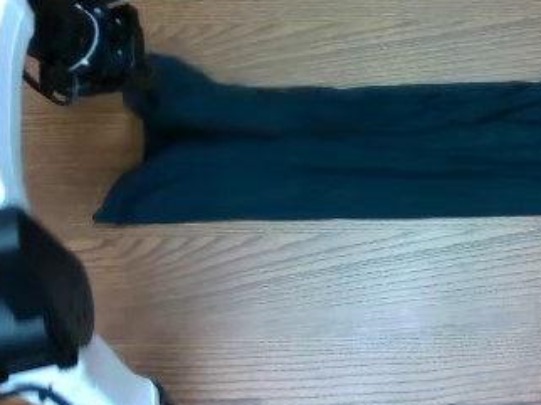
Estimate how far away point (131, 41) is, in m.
0.694
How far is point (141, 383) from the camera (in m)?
0.671
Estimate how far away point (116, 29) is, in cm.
70.3
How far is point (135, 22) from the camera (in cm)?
70.2
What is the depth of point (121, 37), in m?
0.699
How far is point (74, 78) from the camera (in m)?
0.705
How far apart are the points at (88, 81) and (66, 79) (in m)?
0.023
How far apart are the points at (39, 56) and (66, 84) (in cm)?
6.3
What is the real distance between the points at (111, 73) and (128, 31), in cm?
4.1
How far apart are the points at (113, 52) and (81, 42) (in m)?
0.039
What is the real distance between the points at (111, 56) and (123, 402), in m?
0.299
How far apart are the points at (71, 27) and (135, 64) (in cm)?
6.4
